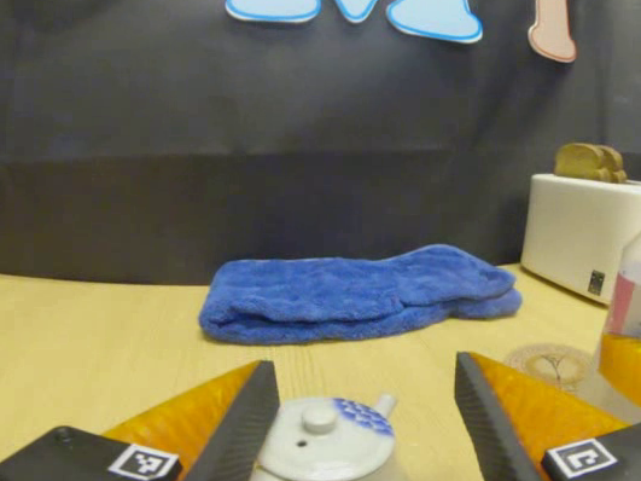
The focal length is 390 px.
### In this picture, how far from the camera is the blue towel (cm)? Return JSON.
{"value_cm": 35.3}

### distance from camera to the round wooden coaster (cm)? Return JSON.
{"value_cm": 27.7}

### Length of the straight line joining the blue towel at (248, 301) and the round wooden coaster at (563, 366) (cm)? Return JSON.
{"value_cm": 30.4}

